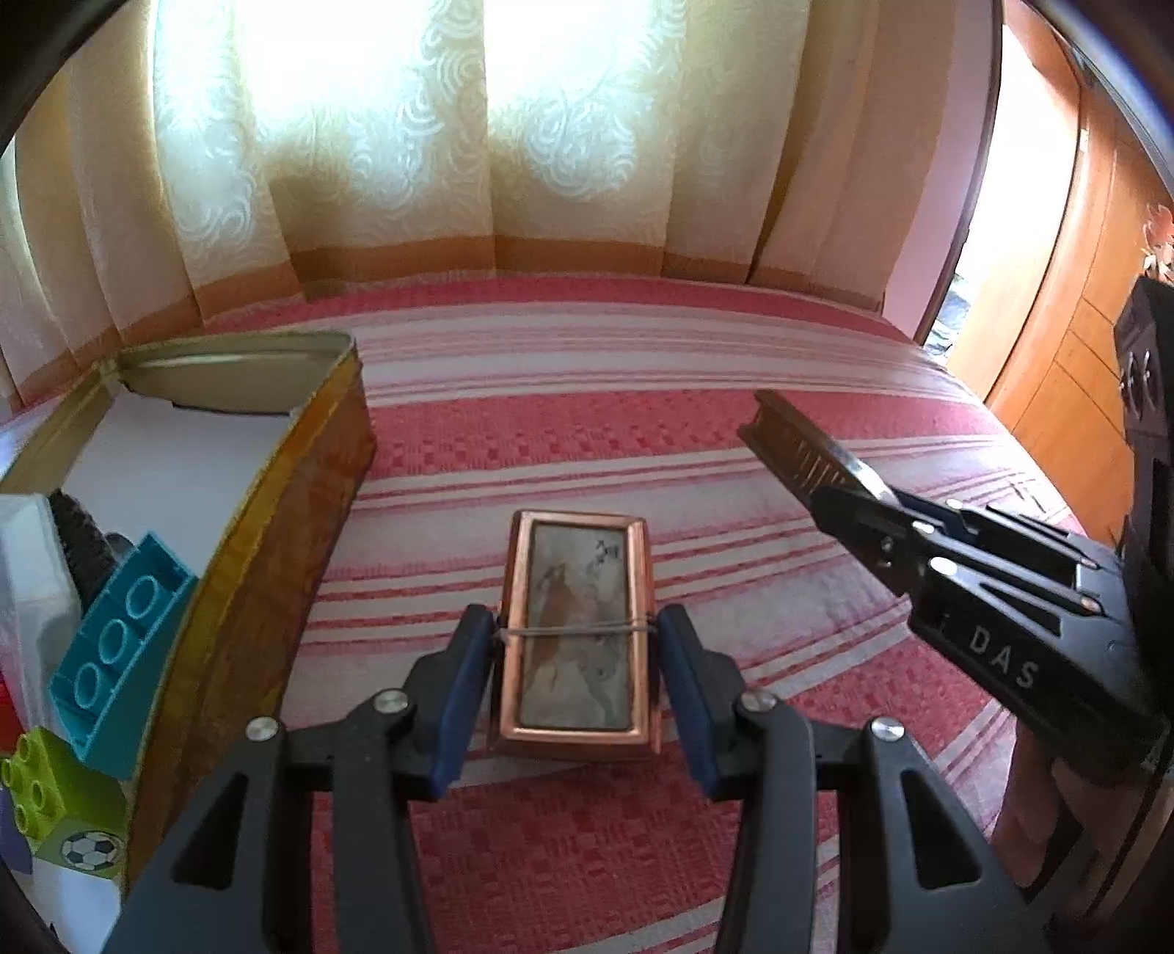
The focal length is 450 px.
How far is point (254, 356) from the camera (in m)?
0.159
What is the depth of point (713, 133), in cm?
27.4
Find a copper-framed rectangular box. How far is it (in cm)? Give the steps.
Pixel: (573, 624)
Edges: (503, 629), (649, 638)
Size in the image = sqrt((649 - 503)**2 + (638 - 629)**2) = 146 px
Real size ~ 3.8 cm
Depth = focal length * real size / size in the image = 450 * 3.8 / 146 = 11.7 cm
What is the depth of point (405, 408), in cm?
20.6
